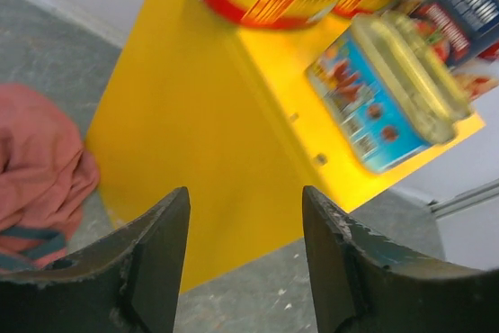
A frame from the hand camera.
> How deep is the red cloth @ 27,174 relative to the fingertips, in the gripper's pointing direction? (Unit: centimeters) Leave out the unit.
13.8
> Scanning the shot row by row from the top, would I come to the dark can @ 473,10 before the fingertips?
yes
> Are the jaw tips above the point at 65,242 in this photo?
yes
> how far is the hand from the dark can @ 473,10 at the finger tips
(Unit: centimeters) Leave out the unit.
27.0
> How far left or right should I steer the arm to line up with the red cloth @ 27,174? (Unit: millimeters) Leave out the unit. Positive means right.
-235
